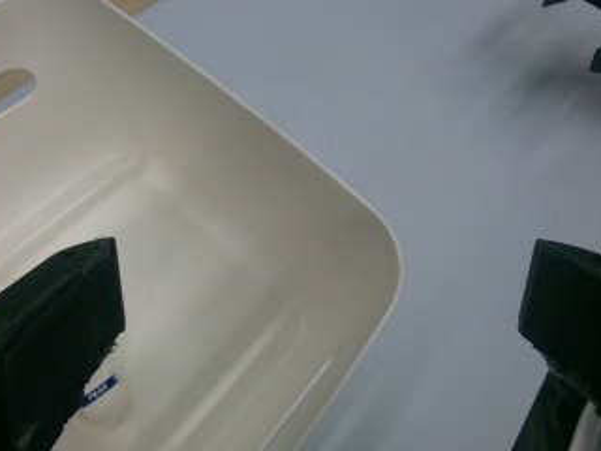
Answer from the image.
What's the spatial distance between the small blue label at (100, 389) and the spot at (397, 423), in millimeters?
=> 207 millimetres
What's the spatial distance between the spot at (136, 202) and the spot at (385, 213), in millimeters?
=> 212 millimetres
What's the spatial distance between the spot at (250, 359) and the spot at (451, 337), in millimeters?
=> 158 millimetres
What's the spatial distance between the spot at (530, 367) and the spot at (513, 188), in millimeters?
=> 161 millimetres
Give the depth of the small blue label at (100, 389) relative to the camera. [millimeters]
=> 267 millimetres
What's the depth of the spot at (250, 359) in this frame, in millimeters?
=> 291 millimetres
